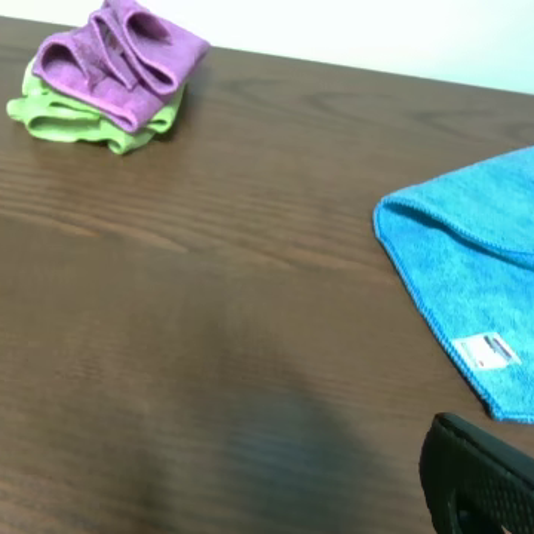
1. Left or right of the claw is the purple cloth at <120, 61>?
Easy: left.
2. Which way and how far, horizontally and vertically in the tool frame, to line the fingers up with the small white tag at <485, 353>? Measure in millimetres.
Shift 170 mm right and 97 mm down.
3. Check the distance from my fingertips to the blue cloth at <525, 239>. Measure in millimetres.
About 339 mm straight-line.
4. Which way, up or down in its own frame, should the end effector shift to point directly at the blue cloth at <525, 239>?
To aim directly at the blue cloth at <525, 239>, the end effector must shift, in its own frame, down.
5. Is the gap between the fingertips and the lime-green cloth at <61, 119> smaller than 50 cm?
yes
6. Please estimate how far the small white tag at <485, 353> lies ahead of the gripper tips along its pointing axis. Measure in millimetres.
The small white tag at <485, 353>: 160 mm.
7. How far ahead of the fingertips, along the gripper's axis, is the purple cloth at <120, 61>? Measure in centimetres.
32.4 cm forward.
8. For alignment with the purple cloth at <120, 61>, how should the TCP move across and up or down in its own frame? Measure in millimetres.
The gripper should go 58 mm left and 52 mm up.
